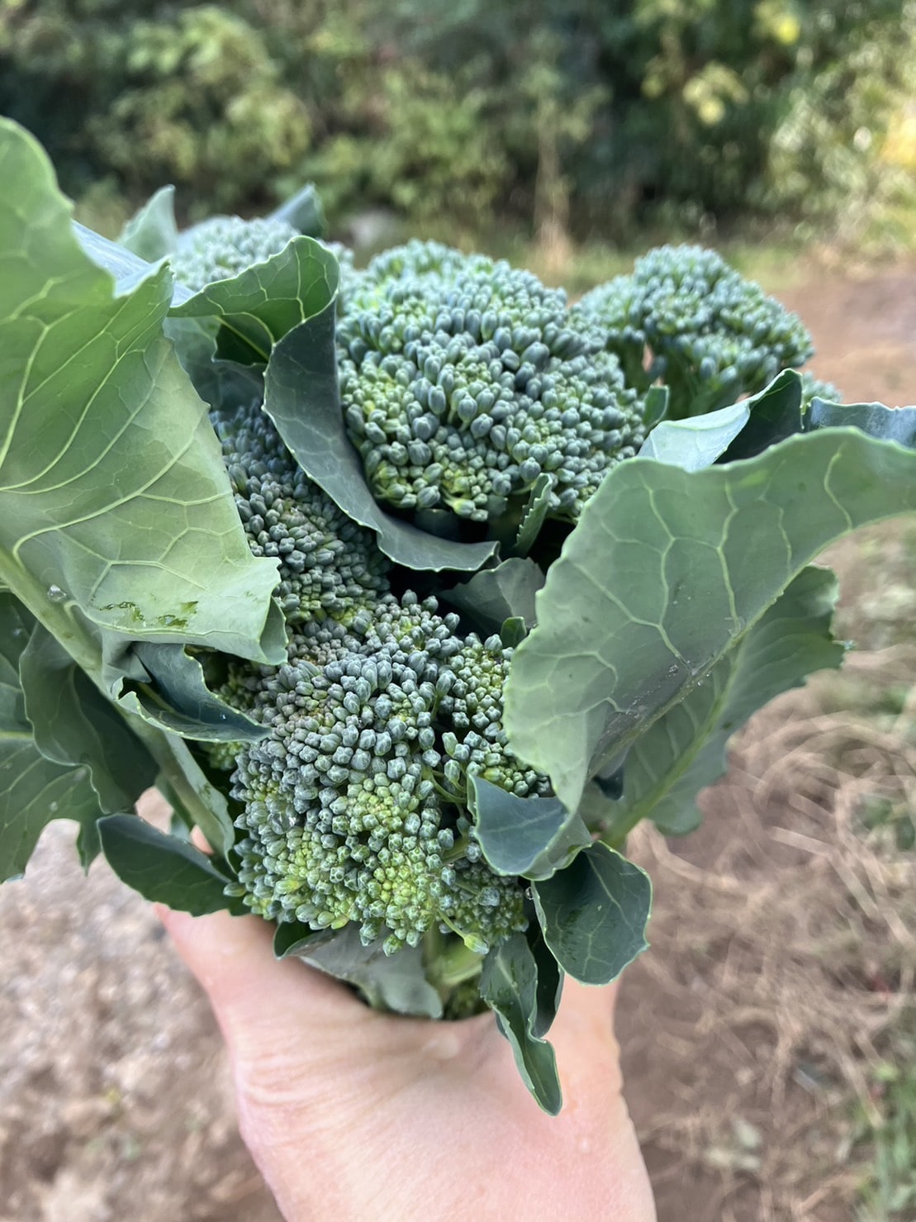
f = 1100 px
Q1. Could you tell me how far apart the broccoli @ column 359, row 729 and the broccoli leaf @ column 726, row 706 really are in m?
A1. I get 0.092 meters.

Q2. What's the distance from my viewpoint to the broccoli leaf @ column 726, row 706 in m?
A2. Depth: 0.232 meters.

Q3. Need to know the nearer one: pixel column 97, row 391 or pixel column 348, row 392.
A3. It's pixel column 97, row 391.

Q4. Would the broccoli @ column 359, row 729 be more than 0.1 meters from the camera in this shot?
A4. yes

